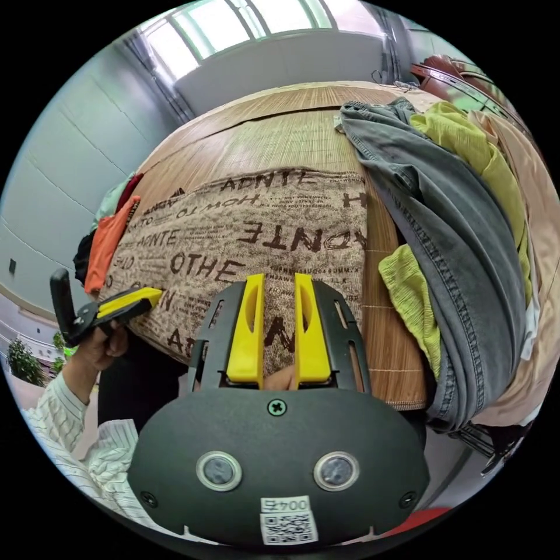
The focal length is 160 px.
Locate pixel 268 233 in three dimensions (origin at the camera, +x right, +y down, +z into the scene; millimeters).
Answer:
(-18, -66, 200)

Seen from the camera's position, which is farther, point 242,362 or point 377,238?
point 377,238

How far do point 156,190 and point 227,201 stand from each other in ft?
1.472

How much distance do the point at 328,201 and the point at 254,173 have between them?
15.4 cm

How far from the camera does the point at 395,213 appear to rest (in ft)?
0.562

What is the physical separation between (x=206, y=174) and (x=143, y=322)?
14.77 inches

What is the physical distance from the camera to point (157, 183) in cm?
44.6

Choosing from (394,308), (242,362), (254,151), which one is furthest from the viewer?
(254,151)

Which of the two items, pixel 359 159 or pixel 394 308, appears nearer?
pixel 394 308

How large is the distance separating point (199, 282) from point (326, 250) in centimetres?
16.4

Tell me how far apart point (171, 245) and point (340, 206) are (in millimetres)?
277

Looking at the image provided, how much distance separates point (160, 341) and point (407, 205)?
14.45 inches

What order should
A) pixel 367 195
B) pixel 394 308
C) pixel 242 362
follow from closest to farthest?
pixel 242 362, pixel 394 308, pixel 367 195

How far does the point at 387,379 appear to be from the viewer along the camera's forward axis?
132 mm

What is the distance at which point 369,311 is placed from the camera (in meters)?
0.161

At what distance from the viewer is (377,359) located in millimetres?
143

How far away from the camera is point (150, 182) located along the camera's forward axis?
491 millimetres

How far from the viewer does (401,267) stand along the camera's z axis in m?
0.153

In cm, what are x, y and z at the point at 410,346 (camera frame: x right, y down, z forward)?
(13.7, 6.5, 13.4)

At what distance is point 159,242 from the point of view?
0.260 meters

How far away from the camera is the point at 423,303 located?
0.434 feet

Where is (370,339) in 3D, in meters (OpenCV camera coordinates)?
(0.092, 0.057, 0.152)

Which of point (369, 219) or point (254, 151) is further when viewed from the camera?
point (254, 151)
